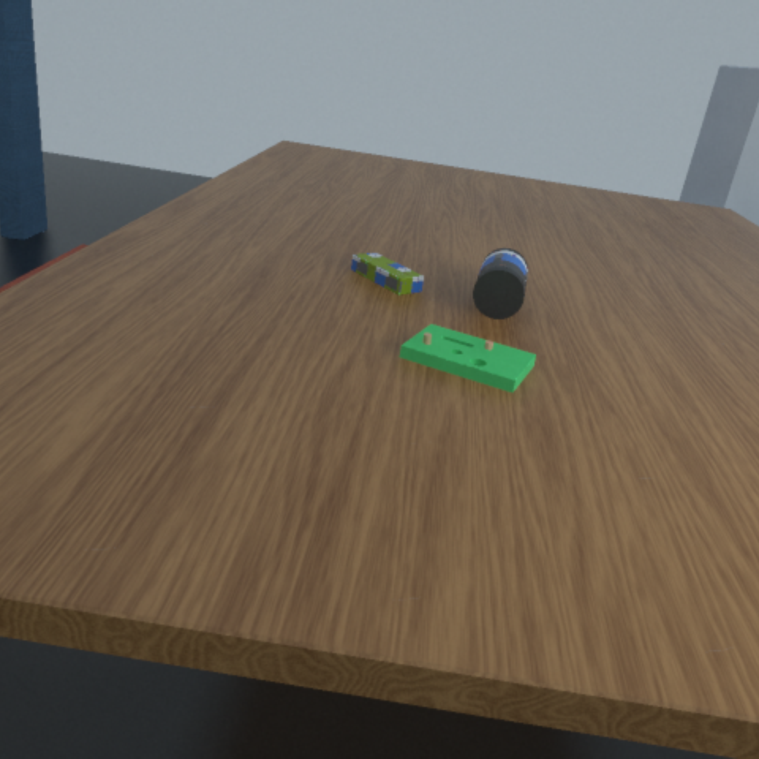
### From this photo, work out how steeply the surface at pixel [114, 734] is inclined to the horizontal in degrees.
0 deg

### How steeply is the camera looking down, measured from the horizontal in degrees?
25 deg

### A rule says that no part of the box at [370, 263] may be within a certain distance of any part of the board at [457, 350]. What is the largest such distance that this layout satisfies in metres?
0.117 metres

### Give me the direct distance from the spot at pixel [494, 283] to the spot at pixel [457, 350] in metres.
0.147 metres

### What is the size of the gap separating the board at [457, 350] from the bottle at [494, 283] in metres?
0.093 metres

